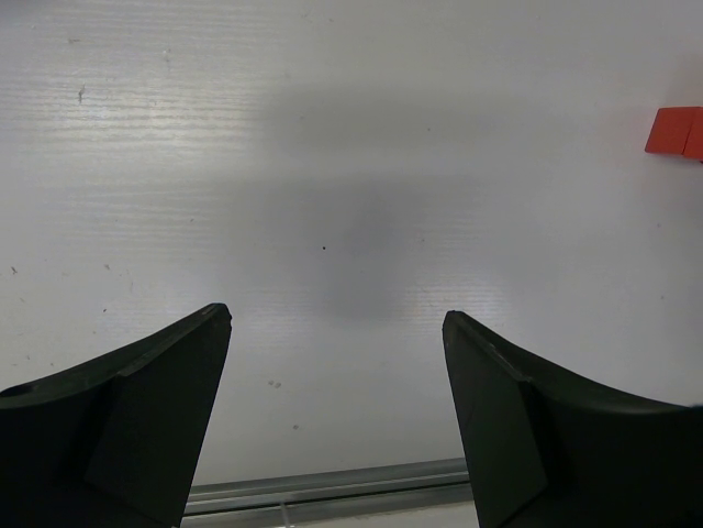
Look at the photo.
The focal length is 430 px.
To be level with the red-orange block at (672, 125), the gripper must still advance 17.1 centimeters.
Seen from the wrist camera, the red-orange block at (672, 125) is offset from the fingertips by 21.7 centimeters right.
